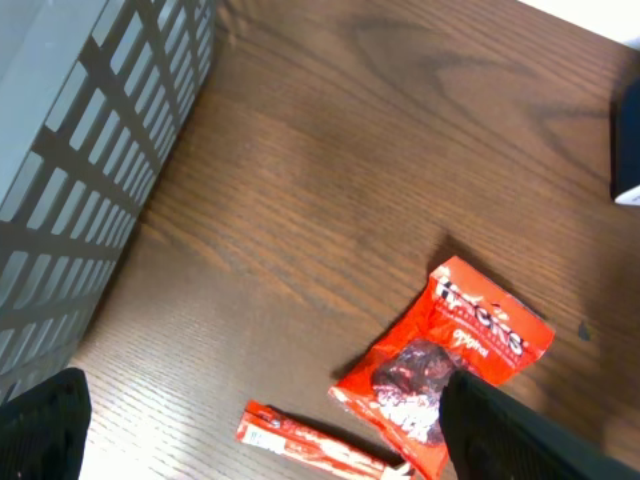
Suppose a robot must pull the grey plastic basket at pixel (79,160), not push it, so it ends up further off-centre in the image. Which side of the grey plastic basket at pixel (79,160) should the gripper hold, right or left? Left.
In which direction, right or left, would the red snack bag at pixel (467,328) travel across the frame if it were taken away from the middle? Right.
